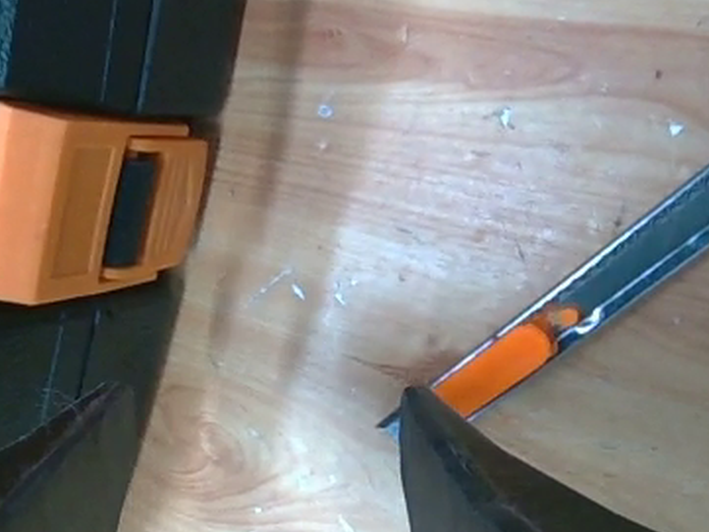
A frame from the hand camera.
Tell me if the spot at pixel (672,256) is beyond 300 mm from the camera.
no

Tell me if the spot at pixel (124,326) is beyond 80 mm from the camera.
yes

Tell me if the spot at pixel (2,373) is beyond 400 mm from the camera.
no

